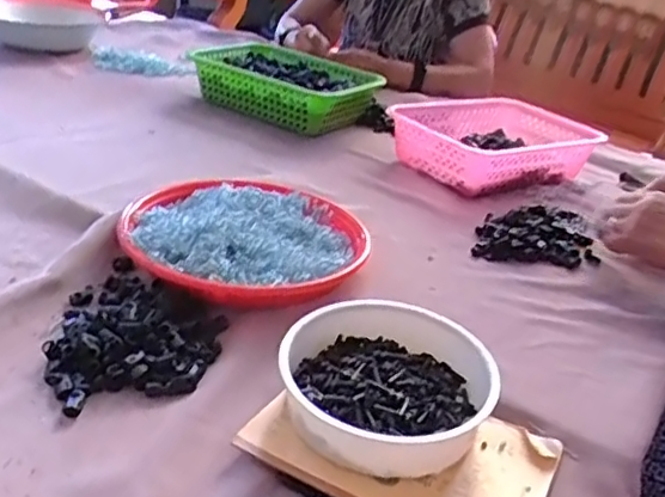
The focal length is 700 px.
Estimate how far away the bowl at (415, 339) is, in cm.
52.6
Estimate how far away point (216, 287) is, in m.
0.703
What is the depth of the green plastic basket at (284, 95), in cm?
114.5
